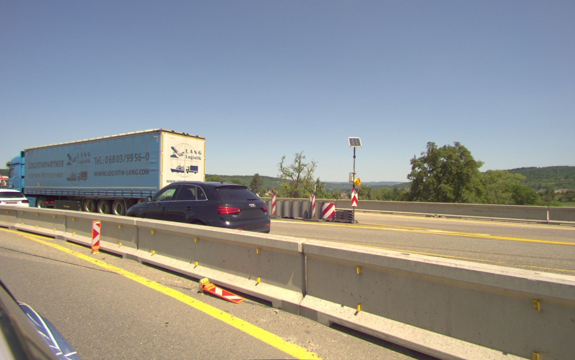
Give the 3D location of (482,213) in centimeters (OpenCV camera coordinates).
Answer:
(1045, 175, 1569)

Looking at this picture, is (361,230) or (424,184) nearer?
(361,230)

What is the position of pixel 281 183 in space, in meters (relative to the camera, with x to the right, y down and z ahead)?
(-0.26, 0.83, 55.06)

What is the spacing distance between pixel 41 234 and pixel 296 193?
48.6 m

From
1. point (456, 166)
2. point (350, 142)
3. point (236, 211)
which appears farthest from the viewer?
point (456, 166)

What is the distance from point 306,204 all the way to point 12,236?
33.9ft

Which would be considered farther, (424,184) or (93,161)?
(424,184)

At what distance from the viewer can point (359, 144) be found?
12.9 metres

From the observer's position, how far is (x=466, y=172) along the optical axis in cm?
4640

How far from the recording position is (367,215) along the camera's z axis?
60.3 ft

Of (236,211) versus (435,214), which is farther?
(435,214)

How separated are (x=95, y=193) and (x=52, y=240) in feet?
26.0

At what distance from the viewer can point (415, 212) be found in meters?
18.2

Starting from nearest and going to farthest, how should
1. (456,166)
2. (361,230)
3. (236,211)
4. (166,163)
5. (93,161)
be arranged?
(236,211) < (361,230) < (166,163) < (93,161) < (456,166)

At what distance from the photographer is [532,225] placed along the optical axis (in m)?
12.9

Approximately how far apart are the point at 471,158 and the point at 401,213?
120ft

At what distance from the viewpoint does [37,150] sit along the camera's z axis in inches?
732

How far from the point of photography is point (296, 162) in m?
55.3

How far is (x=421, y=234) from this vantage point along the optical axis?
9.40 metres

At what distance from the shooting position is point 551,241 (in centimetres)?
810

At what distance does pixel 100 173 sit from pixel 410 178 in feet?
186

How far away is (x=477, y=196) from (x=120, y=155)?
5381 centimetres

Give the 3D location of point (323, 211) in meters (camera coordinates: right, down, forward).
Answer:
(1.81, 1.42, 13.39)
